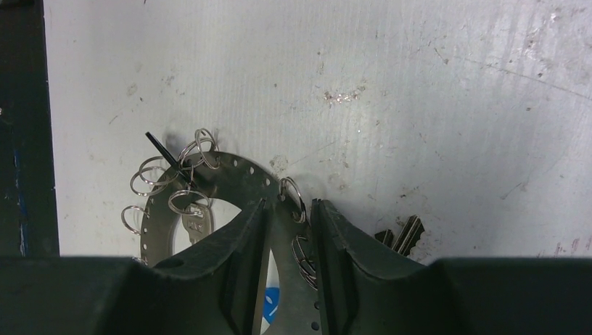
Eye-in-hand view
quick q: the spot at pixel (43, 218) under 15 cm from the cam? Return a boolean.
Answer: false
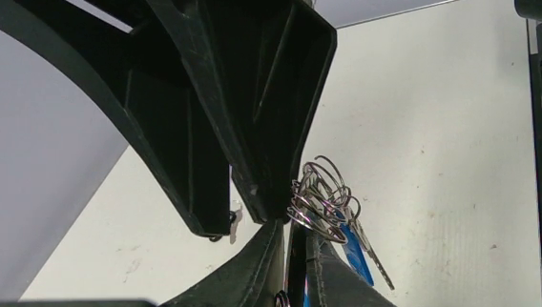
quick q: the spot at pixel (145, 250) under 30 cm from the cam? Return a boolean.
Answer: false
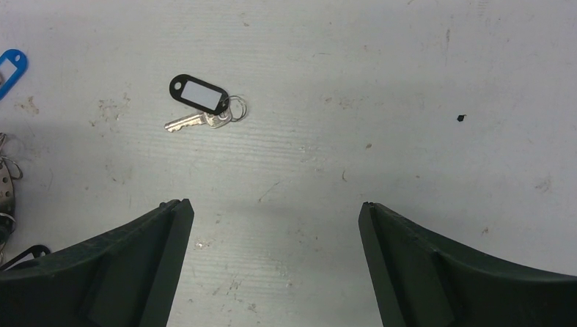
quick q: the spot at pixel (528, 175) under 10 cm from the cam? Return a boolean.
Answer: false
